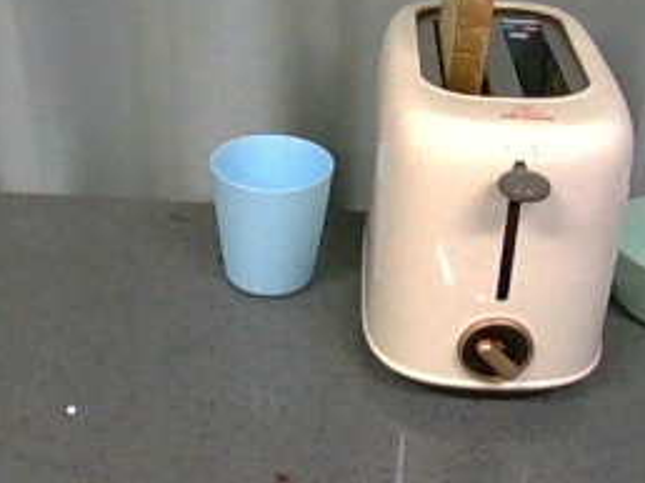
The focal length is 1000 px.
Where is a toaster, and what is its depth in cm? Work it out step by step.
Pixel: (501, 183)
Edge pixels: (374, 185), (623, 207)
Size in pixels = √((623 - 374)² + (207 - 185)²) = 250 px
Real size ≈ 12.7 cm
Distance = focal length · real size / size in pixels = 1000 · 12.7 / 250 = 50.8 cm
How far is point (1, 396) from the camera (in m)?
0.551
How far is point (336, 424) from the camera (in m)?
0.541
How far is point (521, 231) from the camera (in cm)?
49.3
